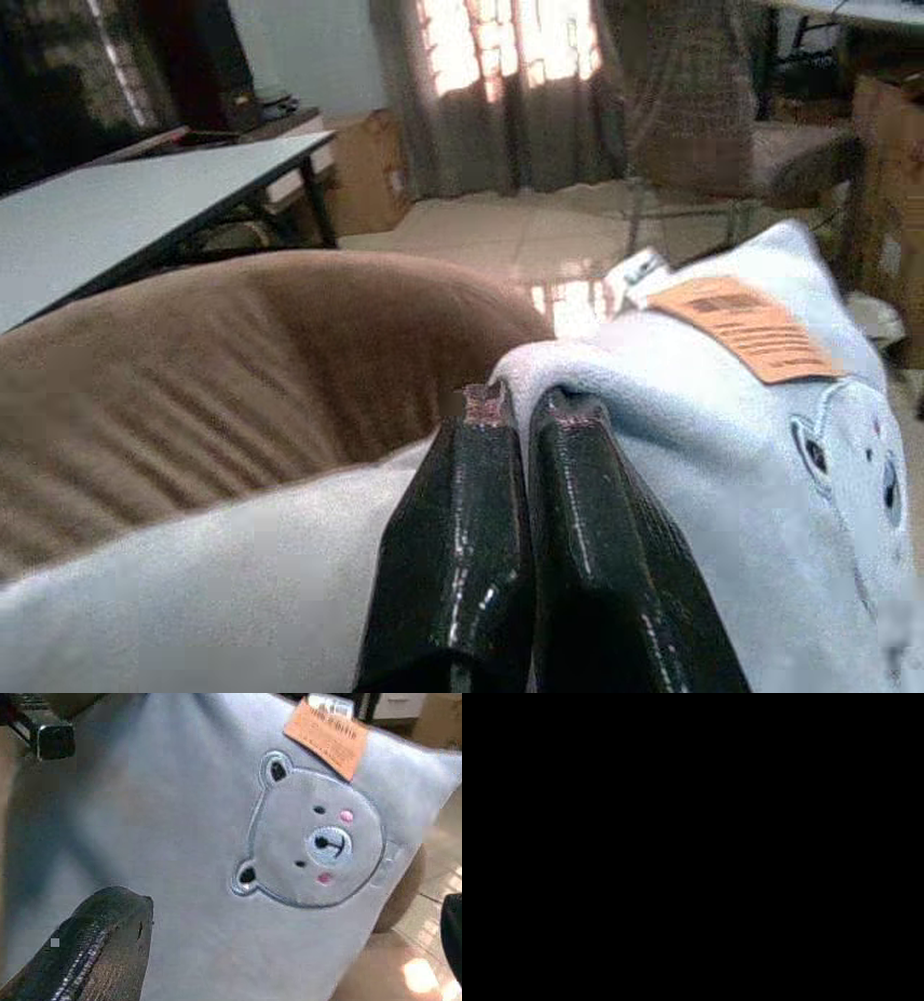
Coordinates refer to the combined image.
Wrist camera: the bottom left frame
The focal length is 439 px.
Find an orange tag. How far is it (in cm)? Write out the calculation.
Pixel: (326, 724)
Edges: (294, 708), (361, 757)
Apparent span = √((361 - 294)² + (757 - 708)²) = 83 px
True span ≈ 4.3 cm
Distance = focal length · true span / apparent span = 439 · 4.3 / 83 = 22.7 cm
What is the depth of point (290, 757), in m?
0.22
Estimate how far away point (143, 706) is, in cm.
22.5
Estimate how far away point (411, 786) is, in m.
0.24
